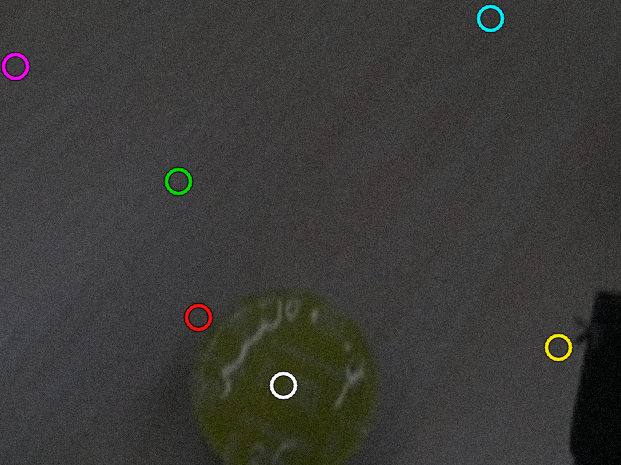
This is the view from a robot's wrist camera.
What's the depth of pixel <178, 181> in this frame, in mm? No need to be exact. about 278 mm
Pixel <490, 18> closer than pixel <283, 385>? no
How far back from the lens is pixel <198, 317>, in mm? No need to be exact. about 247 mm
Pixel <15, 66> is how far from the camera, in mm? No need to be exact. about 295 mm
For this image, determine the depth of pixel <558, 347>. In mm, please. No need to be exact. about 271 mm
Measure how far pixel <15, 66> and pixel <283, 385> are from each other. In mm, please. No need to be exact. about 183 mm
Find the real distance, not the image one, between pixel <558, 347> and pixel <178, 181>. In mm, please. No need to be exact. about 149 mm
